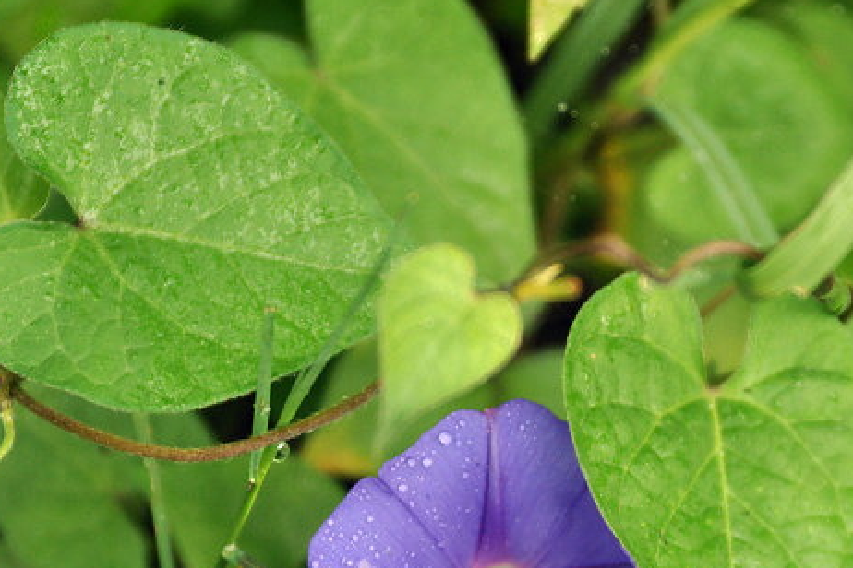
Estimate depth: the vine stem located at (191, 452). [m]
Approximately 0.282 meters.
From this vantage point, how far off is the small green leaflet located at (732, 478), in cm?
Depth: 28.0 centimeters.
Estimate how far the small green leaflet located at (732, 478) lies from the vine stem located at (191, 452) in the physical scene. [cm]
Straight line: 7.8 centimeters.
